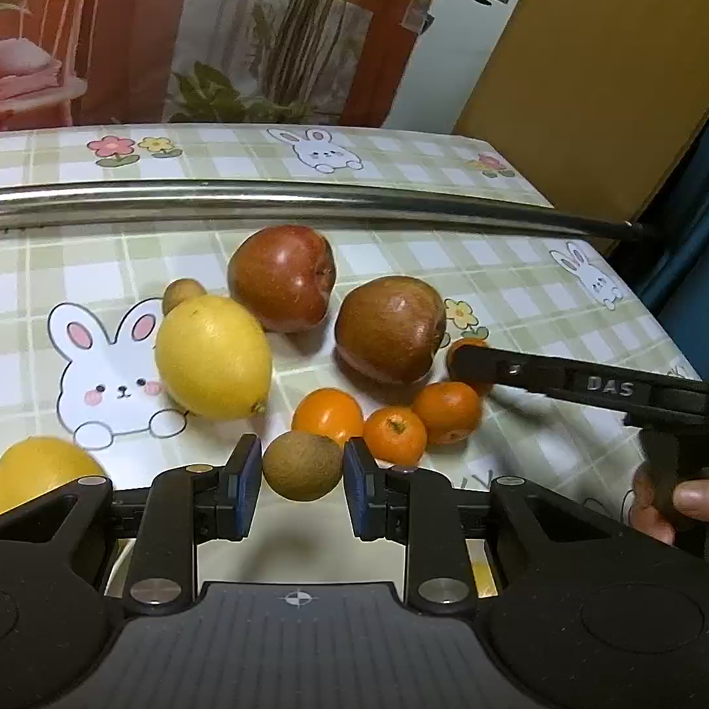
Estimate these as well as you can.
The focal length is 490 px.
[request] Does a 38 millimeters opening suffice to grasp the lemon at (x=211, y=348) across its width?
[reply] no
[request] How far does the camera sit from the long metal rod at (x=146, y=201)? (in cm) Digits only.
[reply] 30.0
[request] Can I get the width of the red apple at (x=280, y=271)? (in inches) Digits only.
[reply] 2.3
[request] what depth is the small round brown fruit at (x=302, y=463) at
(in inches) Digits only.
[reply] 5.6
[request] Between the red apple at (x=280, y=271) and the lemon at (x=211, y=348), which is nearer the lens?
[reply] lemon
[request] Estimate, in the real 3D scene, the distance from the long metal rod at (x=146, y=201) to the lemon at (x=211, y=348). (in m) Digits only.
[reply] 0.146
